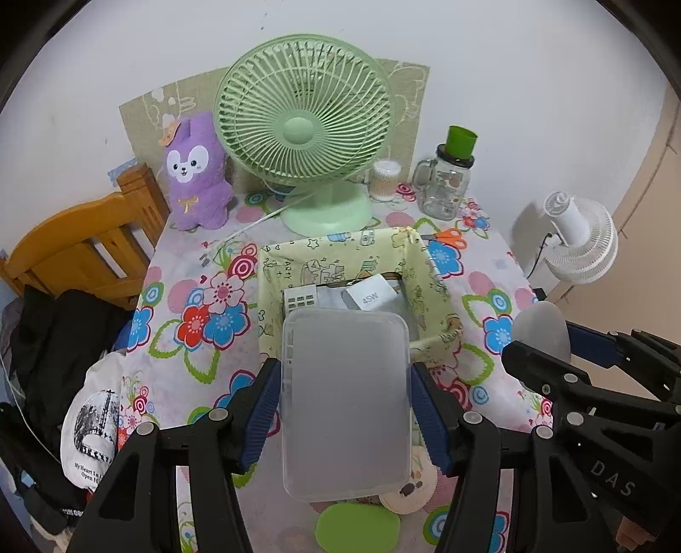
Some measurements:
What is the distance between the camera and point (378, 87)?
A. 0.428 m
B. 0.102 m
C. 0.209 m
C
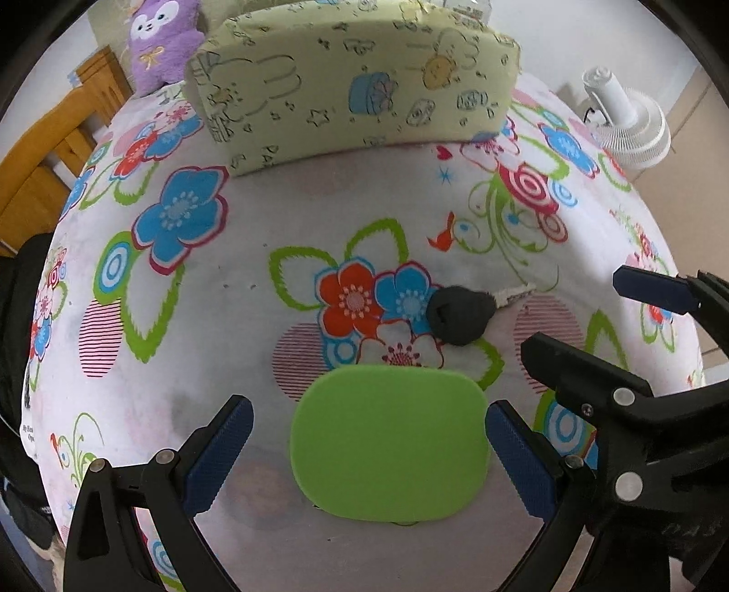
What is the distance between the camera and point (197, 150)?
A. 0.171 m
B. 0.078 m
A
